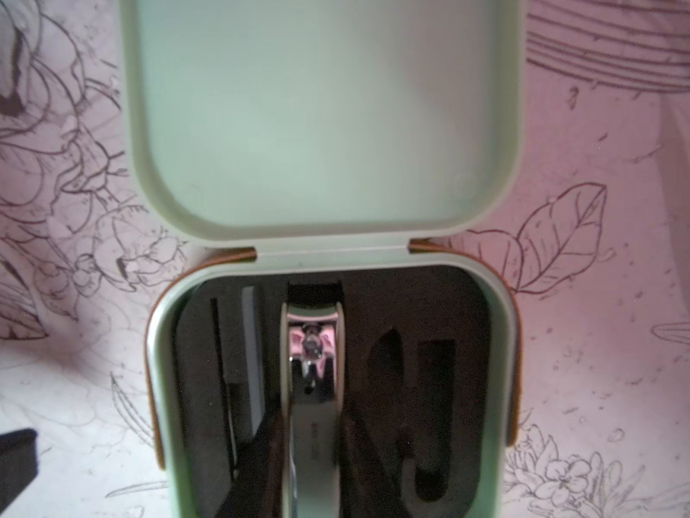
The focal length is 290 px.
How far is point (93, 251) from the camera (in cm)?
9.6
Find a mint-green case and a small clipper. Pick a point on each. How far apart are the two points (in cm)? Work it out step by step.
Mint-green case: pixel (324, 124), depth ~ 8.8 cm
Small clipper: pixel (310, 326), depth ~ 8.0 cm
Difference in the image plane ~ 5.5 cm
Depth difference = 8.8 - 8.0 = 0.8 cm
Straight-line distance = sqrt(difference in the image plane**2 + depth difference**2) = sqrt(5.5**2 + 0.8**2) = 5.6 cm
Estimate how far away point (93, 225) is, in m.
0.095
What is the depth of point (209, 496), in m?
0.095
